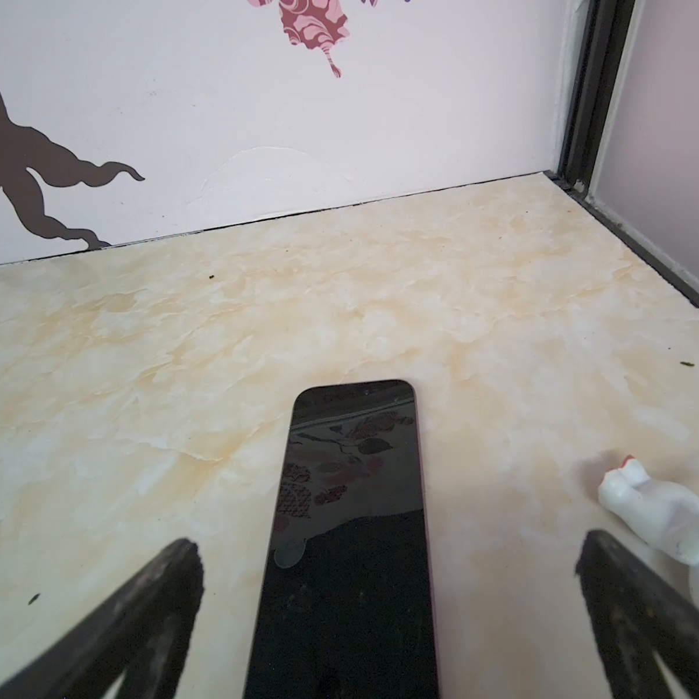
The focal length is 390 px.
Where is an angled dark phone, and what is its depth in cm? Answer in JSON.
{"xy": [344, 639], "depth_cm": 14.8}
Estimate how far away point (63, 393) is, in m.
0.264
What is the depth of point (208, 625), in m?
0.162
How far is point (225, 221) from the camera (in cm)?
45.4
